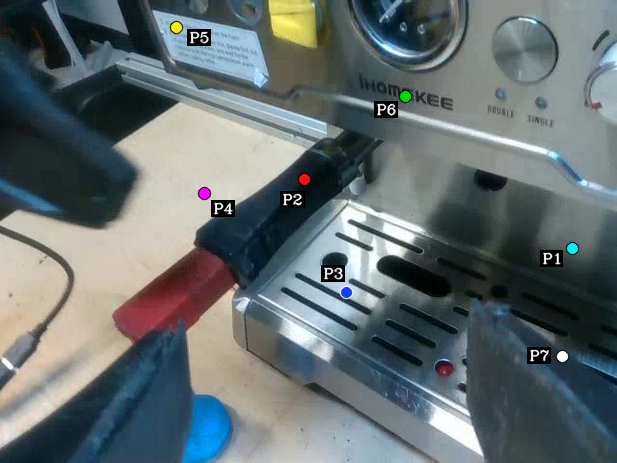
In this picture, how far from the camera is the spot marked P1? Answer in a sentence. It's about 0.355 m away.
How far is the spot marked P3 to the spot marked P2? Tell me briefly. Roughly 0.087 m.
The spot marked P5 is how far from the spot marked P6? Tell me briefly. Approximately 0.128 m.
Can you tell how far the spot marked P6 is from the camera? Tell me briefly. Roughly 0.210 m.
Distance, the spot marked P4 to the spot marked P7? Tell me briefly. Around 0.548 m, point to point.
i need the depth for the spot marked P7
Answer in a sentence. It's about 0.092 m away.
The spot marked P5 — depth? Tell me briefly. Close to 0.277 m.
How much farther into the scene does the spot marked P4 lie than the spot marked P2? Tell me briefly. Approximately 0.245 m.
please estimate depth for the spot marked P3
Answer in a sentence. It's roughly 0.405 m from the lens.
